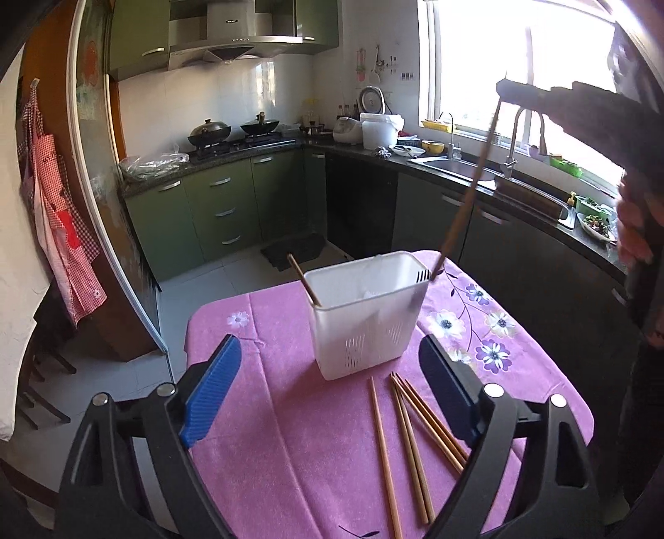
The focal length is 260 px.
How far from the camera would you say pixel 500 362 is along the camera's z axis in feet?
1.109

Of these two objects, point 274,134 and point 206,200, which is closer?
point 206,200

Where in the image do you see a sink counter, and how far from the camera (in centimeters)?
(465, 166), 115.4 centimeters

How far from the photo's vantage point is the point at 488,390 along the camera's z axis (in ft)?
0.224

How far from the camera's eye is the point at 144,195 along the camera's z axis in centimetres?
120.1

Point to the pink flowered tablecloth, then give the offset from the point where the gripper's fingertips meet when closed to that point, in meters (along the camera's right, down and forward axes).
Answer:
(270, 415), offset (-0.079, 0.159, 0.169)

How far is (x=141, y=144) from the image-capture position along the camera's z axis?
1358 millimetres

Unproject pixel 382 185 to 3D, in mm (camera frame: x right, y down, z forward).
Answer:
(267, -434, 1219)

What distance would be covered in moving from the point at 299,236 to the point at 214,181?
2.766ft

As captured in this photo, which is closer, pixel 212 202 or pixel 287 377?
pixel 287 377

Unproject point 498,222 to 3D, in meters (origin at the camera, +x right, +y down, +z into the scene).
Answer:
(0.617, -0.180, 0.771)

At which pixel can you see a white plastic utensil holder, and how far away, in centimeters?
(365, 315), 26.9 centimeters

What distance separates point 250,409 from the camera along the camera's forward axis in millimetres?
304

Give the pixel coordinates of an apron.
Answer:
(58,224)

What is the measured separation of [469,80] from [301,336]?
1740 millimetres

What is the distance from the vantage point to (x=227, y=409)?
0.301 meters

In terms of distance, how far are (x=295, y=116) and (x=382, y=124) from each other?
1.194 m

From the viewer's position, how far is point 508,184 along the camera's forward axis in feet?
2.417

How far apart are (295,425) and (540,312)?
37.34 inches

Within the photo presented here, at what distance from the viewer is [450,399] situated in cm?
7.9

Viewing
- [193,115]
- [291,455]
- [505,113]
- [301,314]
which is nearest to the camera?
[291,455]
